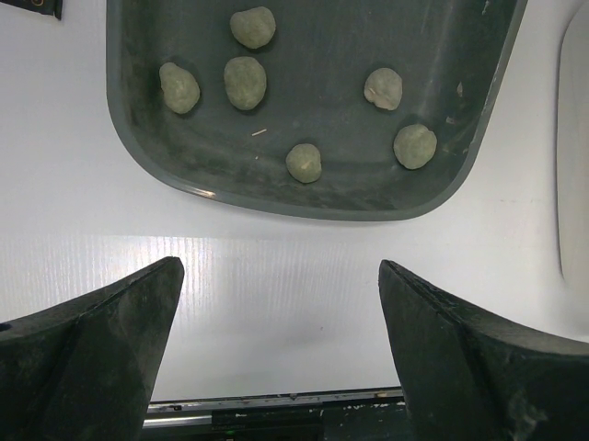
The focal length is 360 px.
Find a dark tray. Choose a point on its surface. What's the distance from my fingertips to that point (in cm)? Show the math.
Where the fingertips would meet: pixel (296, 268), depth ≈ 14.9 cm
Dark tray: pixel (313, 102), depth ≈ 29.1 cm
Forward = object depth - fingertip depth = 29.1 - 14.9 = 14.2 cm
Right of the fingertips ≈ 1.5 cm
Down from the fingertips ≈ -11.6 cm
Distance = √(forward² + right² + down²) = √(14.2² + 1.5² + (-11.6)²) = 18.4 cm
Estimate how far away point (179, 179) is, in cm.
23.2
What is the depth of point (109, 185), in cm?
28.3
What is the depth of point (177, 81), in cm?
25.2
